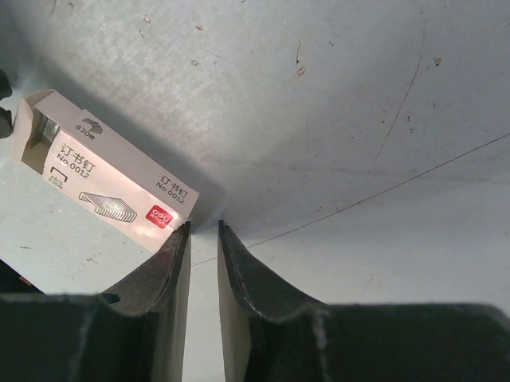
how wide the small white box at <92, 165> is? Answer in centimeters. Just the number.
3.1

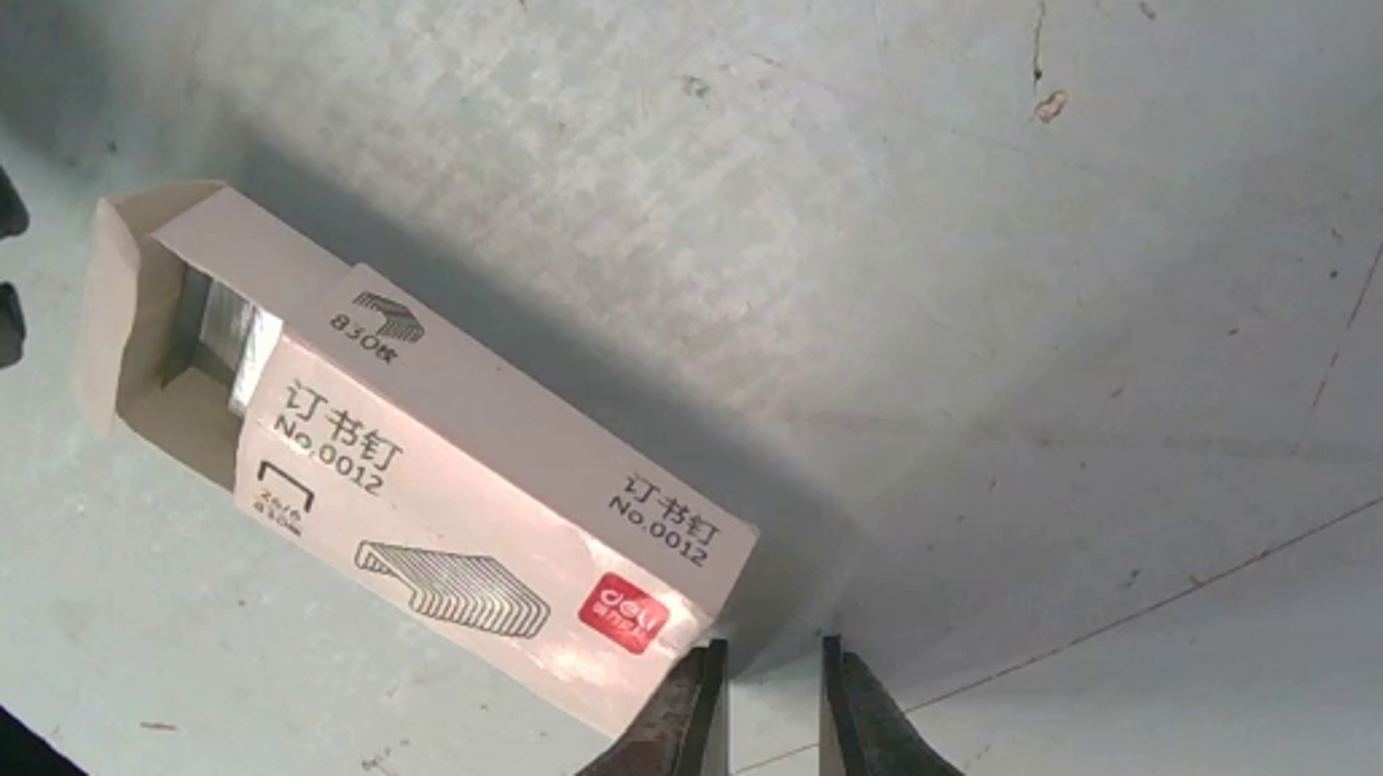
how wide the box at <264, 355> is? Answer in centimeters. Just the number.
3.1

